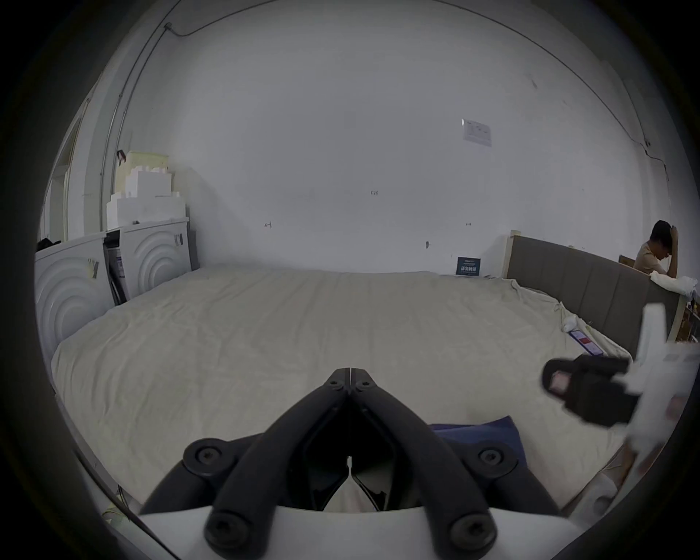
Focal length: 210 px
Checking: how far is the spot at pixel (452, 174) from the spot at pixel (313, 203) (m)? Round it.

0.87m

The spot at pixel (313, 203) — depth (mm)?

1151mm

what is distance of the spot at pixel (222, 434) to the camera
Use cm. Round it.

22cm

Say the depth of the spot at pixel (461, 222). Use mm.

1136mm

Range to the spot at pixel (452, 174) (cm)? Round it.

105cm

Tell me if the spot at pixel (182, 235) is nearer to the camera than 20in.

no

